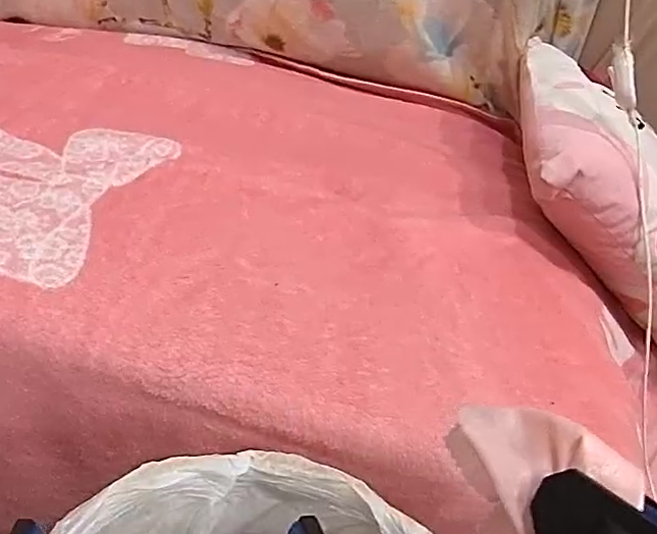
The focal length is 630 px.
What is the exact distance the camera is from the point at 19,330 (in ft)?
1.159

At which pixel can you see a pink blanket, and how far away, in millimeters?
[156, 275], 427 millimeters

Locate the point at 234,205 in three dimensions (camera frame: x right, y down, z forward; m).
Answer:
(-0.080, -0.054, 0.538)

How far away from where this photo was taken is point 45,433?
1.234 feet

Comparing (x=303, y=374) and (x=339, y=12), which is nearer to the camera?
(x=303, y=374)

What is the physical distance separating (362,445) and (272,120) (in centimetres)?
45.4

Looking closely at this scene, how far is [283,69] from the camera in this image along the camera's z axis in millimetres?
921

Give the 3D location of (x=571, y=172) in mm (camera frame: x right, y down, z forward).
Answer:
(238, -96, 570)

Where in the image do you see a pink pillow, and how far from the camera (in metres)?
[626,228], 0.596 metres

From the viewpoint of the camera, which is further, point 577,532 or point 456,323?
point 456,323

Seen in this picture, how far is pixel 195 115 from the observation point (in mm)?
676

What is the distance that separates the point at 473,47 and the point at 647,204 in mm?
401

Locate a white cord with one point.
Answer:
(630, 10)

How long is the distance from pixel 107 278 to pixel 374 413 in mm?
199

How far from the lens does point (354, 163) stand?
2.213 feet

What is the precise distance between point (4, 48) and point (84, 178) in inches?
16.48

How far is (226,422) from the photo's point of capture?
36.6 cm

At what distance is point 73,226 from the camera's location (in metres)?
0.444

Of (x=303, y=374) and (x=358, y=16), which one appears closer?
(x=303, y=374)

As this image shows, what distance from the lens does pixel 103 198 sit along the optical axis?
49.1 centimetres

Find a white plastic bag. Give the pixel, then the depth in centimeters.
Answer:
[406, 531], 34.0 centimeters
